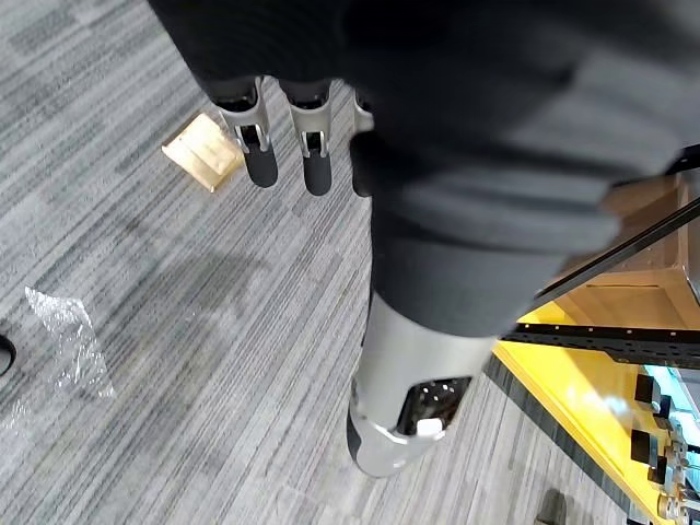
Operator: Report the depth value at the surface at column 243, row 405.
Robot: 57.7 cm
Operator: Which one is closer up, the surface at column 103, row 172 or the surface at column 590, row 246?
Robot: the surface at column 590, row 246
Operator: Tell me whether the surface at column 290, row 284 is closer to the camera than the surface at column 456, row 446. Answer yes or no.
Robot: yes
Operator: please estimate depth for the surface at column 55, row 387
Robot: 48.6 cm
Operator: Please tell me the depth of the surface at column 674, row 282 as seen from the camera.
Robot: 63.3 cm
Operator: distance from the surface at column 55, row 387 to the surface at column 674, row 282?
Robot: 107.9 cm
Operator: The surface at column 290, row 284 and the surface at column 103, row 172: distance?
Robot: 36.4 cm
